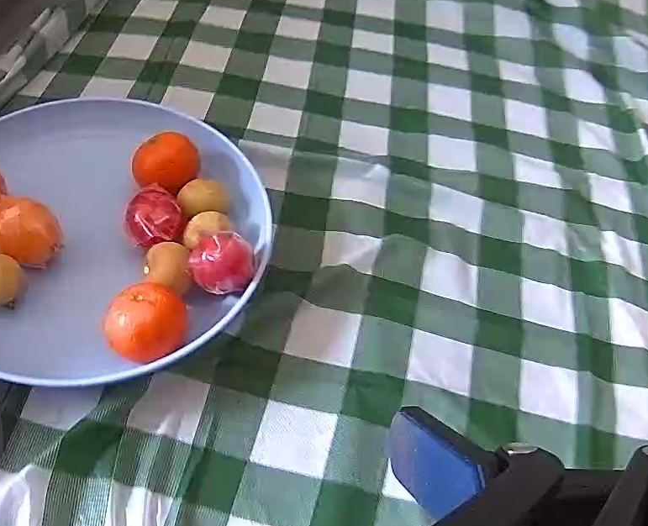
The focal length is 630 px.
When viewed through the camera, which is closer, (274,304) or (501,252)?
(274,304)

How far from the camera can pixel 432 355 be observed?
0.31 meters

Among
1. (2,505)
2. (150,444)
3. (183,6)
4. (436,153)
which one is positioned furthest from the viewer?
(183,6)

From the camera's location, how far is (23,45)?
393 millimetres

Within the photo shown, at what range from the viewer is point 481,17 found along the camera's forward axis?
0.51 m

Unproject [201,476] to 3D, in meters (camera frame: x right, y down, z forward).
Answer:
(-0.050, 0.091, 0.253)

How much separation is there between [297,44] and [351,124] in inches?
3.78

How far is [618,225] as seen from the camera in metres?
0.39

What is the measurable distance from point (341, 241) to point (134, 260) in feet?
0.37

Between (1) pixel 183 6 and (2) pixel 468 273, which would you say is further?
(1) pixel 183 6

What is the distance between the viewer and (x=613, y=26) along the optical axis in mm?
488

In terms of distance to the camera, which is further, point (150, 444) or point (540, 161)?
point (540, 161)

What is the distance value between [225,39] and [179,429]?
0.31 metres

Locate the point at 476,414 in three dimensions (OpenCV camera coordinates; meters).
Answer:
(0.075, 0.072, 0.291)

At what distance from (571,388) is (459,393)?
0.07 metres

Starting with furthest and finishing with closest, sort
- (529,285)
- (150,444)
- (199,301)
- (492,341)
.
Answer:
1. (529,285)
2. (492,341)
3. (199,301)
4. (150,444)

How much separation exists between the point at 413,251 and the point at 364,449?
0.12m

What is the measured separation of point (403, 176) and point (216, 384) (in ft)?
0.60

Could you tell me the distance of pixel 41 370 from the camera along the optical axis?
0.26 metres

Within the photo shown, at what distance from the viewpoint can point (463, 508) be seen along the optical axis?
7.8cm

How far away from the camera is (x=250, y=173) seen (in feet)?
1.10

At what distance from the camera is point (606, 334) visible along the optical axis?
334 millimetres

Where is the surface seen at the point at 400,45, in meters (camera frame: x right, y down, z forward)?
(0.066, -0.173, 0.483)
